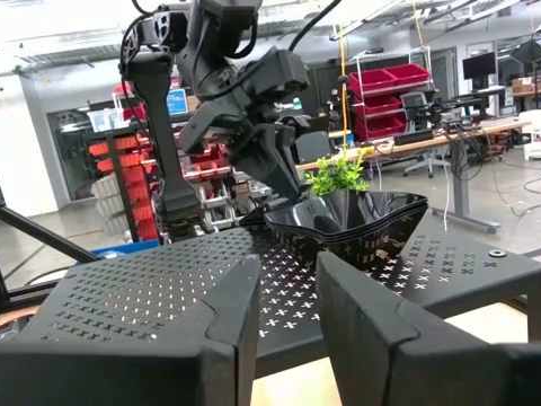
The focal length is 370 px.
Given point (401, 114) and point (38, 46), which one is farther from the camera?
point (38, 46)

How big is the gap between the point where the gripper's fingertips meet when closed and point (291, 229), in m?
0.142

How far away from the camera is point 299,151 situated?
2355mm

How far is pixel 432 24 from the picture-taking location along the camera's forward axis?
4.697 m

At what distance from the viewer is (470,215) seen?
2963mm

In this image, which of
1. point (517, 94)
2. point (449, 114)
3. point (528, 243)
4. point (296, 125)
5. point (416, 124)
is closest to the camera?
point (296, 125)

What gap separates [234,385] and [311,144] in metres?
2.381

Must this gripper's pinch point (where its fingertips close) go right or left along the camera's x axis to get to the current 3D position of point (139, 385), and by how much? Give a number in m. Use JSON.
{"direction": "left", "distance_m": 0.016}

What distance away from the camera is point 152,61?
0.625 m

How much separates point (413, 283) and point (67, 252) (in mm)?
647

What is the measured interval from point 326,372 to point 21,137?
17.669 ft

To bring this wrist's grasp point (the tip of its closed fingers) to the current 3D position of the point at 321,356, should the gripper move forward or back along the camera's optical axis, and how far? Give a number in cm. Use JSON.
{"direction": "forward", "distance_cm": 7.6}

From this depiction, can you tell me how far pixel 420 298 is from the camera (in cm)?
20.6

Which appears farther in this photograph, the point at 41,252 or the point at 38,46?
the point at 38,46

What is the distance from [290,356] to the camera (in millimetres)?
181

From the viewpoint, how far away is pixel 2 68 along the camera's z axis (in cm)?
423.6

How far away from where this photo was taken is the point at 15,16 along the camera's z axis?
12.759 ft

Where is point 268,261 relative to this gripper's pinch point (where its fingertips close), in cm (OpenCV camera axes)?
(-0.6, 2.7, 18.2)

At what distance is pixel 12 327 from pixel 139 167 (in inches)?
76.58

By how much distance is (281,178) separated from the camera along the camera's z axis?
1.197ft

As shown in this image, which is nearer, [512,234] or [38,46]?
[512,234]

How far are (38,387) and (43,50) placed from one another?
5.513 metres

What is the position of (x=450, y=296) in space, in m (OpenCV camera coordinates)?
(0.098, 0.051, 0.204)

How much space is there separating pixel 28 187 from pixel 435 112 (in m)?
4.891

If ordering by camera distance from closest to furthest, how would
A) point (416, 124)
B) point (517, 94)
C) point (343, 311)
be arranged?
1. point (343, 311)
2. point (416, 124)
3. point (517, 94)

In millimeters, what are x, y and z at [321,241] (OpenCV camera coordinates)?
(32, 25, 233)

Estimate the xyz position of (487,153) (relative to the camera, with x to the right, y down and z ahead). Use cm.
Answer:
(212.0, -48.0, 368.1)
